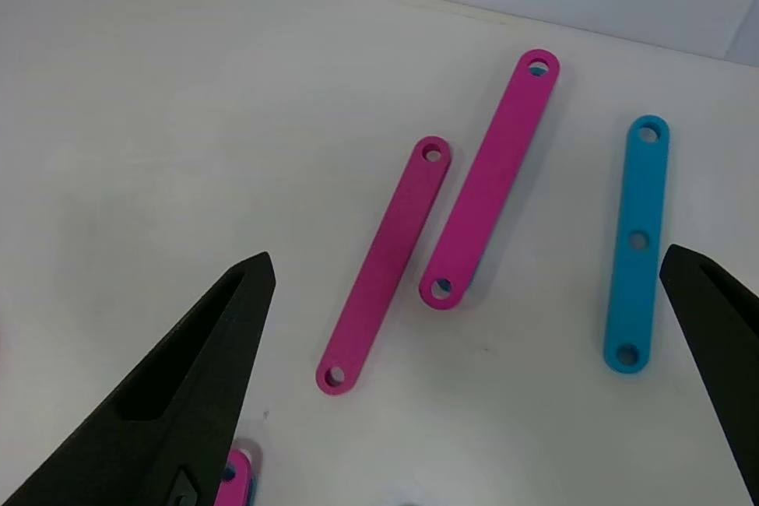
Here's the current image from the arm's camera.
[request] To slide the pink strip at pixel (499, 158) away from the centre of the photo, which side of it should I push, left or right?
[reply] left
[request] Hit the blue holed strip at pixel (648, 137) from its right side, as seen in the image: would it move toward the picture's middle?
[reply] yes
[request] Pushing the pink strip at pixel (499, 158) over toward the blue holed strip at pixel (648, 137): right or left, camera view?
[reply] right
